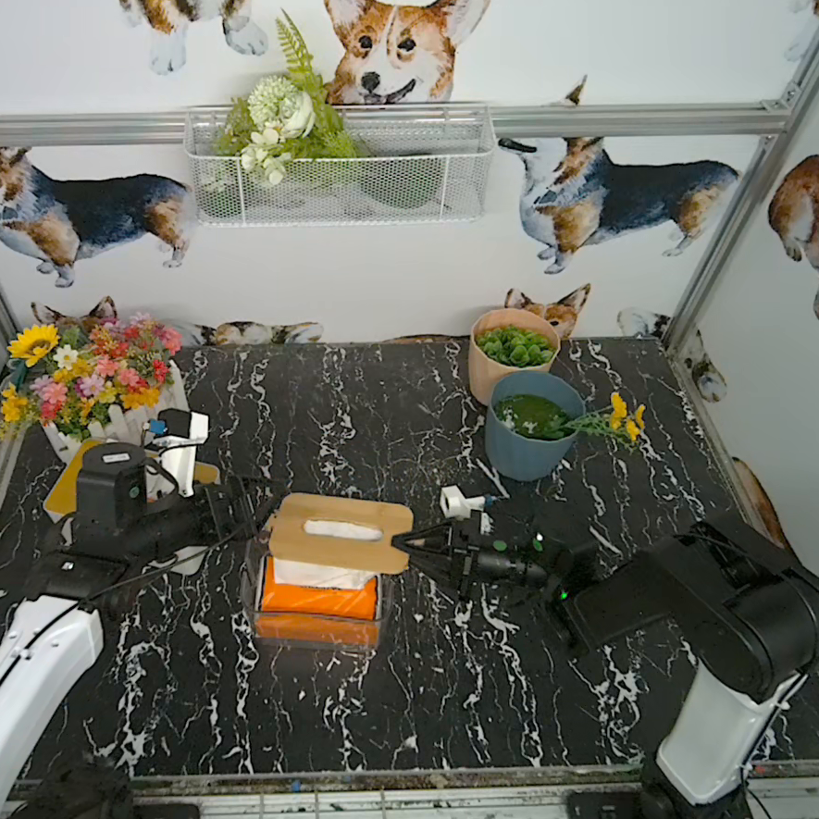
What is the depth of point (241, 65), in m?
0.894
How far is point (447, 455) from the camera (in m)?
1.091
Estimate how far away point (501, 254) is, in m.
1.139
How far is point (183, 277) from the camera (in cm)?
116.2
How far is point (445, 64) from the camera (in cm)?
91.2
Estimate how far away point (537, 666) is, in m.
0.875
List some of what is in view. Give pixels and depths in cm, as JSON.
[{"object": "peach succulent pot", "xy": [501, 341], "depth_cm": 106.9}, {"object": "aluminium frame post", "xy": [787, 118], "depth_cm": 93.5}, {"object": "yellow artificial flower sprig", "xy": [613, 421], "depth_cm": 93.3}, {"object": "white green artificial bouquet", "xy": [281, 118], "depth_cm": 80.1}, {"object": "blue-grey flower pot", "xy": [527, 431], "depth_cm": 103.1}]
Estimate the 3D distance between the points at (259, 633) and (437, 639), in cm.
23.1
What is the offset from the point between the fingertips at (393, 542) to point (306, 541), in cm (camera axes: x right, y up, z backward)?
-10.6, 0.0, -0.5
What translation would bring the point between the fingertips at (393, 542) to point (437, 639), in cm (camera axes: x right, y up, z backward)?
6.2, -13.7, -5.6
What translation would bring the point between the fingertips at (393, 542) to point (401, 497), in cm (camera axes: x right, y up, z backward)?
3.1, 2.9, -19.4
